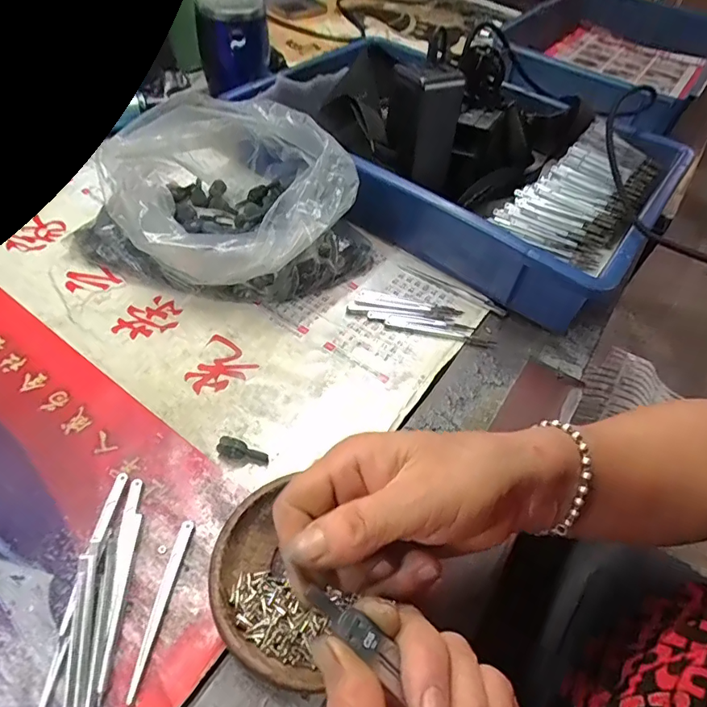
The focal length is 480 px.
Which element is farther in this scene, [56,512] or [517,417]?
[517,417]

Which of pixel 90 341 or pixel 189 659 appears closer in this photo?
pixel 189 659

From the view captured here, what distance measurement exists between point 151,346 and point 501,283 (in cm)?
30.2

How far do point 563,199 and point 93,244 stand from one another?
46.5cm

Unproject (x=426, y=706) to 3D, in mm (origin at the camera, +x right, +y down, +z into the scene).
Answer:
(26, 124, 171)

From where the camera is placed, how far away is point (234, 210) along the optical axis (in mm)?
481

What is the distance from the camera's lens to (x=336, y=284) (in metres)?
0.441

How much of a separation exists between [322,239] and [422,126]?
0.449 ft

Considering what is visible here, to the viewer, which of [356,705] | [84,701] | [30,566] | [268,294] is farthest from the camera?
[268,294]

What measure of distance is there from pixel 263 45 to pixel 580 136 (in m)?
0.399

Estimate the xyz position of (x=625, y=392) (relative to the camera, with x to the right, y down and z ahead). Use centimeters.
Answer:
(59.4, 8.4, 104.1)

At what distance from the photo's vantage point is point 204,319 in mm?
406

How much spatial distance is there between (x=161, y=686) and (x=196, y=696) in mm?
18

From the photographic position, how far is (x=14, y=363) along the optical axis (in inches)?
14.27

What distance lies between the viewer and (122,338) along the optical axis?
1.260ft

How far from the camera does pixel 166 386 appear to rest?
1.186ft

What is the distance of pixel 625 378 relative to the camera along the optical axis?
1.055 m

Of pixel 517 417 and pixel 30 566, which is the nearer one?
pixel 30 566

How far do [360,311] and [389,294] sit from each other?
3.8 cm

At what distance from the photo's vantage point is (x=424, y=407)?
365mm

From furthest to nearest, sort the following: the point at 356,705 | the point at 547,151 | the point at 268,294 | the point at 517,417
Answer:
1. the point at 547,151
2. the point at 268,294
3. the point at 517,417
4. the point at 356,705

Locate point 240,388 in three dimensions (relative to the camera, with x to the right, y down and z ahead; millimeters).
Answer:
(-86, 26, 364)

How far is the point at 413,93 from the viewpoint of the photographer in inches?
16.11
